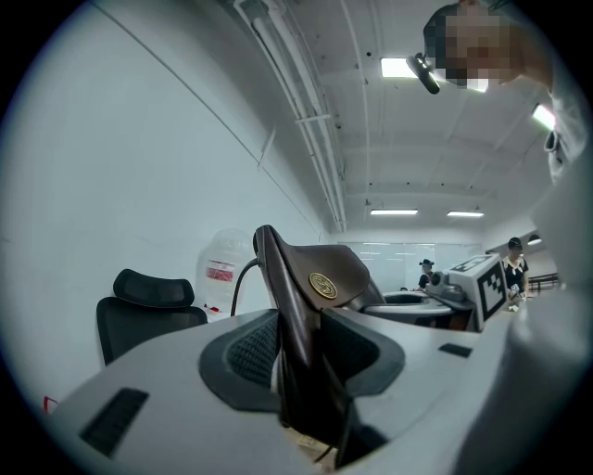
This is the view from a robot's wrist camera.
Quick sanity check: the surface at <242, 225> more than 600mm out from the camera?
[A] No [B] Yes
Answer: [B]
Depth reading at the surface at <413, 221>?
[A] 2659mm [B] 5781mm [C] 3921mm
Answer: [C]
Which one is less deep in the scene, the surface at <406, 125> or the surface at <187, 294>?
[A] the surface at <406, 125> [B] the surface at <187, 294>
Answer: [B]
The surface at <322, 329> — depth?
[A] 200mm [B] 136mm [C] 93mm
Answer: [C]
